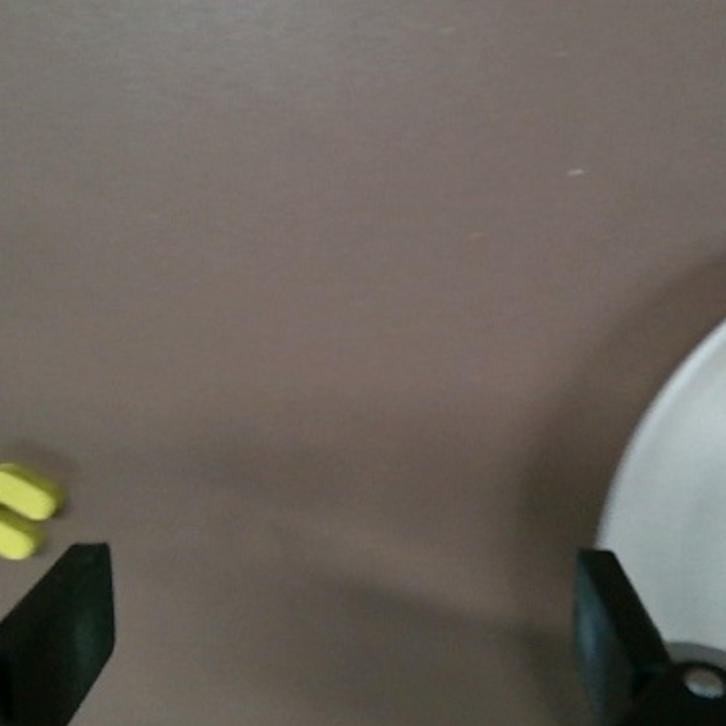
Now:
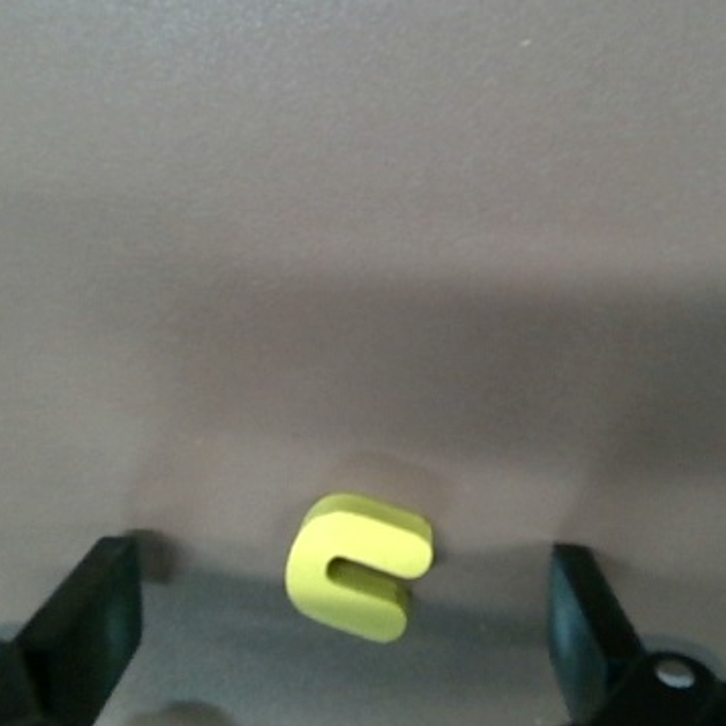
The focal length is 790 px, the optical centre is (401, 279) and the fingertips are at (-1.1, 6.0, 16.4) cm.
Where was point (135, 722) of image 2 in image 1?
out of view
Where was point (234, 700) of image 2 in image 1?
out of view
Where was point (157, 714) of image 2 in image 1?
out of view
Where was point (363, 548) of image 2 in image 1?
[12, 497]
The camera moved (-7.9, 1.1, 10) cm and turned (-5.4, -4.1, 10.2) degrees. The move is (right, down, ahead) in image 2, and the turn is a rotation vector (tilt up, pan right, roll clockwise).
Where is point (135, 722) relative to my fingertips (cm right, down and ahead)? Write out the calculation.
In image 1: out of view, so can't triangulate
Estimated depth ≈ 16.1 cm
Right of the camera ≈ -5.5 cm
Down from the camera ≈ 9.2 cm
Offset = (right, down, depth) - fingertips = (-5.5, 9.2, 16.1) - (-1.1, 6.0, 16.4) = (-4.4, 3.2, -0.3) cm
Would closing now pinch that exact spot? no
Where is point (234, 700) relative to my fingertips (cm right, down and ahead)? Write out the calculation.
In image 1: out of view, so can't triangulate
Estimated depth ≈ 15.8 cm
Right of the camera = (x - centre x) * depth / focal length = (234 - 401) * 15.8 / 790 = -3.3 cm
Down from the camera = (y - centre y) * depth / focal length = (700 - 279) * 15.8 / 790 = 8.4 cm
Offset = (right, down, depth) - fingertips = (-3.3, 8.4, 15.8) - (-1.1, 6.0, 16.4) = (-2.2, 2.4, -0.6) cm
Would closing now pinch that exact spot? no
